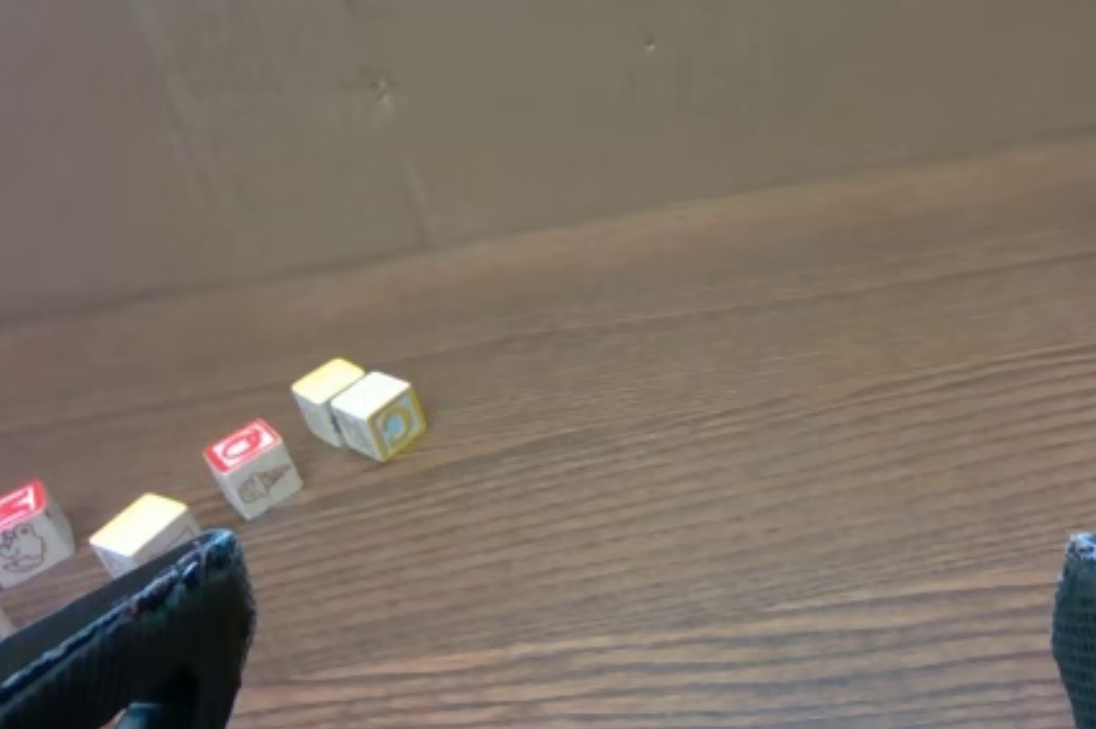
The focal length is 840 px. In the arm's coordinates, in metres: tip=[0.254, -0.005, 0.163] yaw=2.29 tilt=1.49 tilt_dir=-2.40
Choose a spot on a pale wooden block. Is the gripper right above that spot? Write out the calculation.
Pale wooden block: pixel (155, 524)
Going straight down, the gripper lands: below the picture
Error right in the picture ≈ -0.243 m
Error up in the picture ≈ 0.189 m
Picture right, in the arm's axes = (cos(yaw), sin(yaw)) = (cos(2.29), sin(2.29)) = (-0.659, 0.752)
Picture up, in the arm's axes = (-sin(yaw), cos(yaw)) = (-0.752, -0.659)
Move = error right × picture right + error up × picture up = -0.243 × (-0.659, 0.752) + 0.189 × (-0.752, -0.659) = (0.018, -0.307) m
New position = tip + move = (0.254, -0.005) + (0.018, -0.307) = (0.272, -0.312) m
Distance to move = √(0.018² + (-0.307)²) = 0.308 m
Lined up (within 0.02 m)? 0.308 ≥ 0.02, so no
